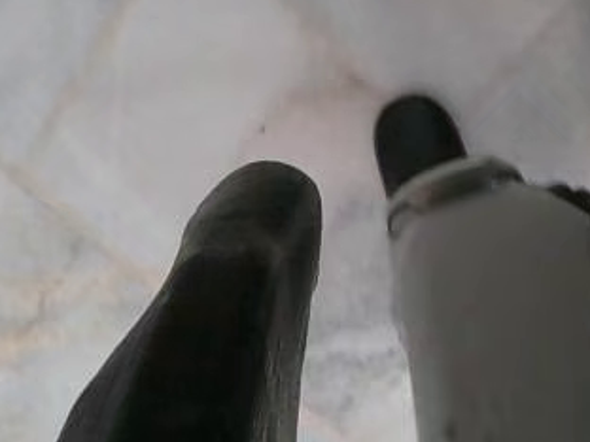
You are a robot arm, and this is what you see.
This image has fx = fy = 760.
depth of pixel (x=146, y=46) (centimeters) ... 60.7
pixel (x=345, y=63) depth from viewpoint (centimeters) ... 58.9
real distance pixel (x=299, y=289) to pixel (x=95, y=99) (centimeters) ... 56.8
pixel (x=343, y=312) distance from viewpoint (centimeters) ... 63.6
closer to viewer pixel (x=441, y=148) vs pixel (x=299, y=289) ... pixel (x=299, y=289)
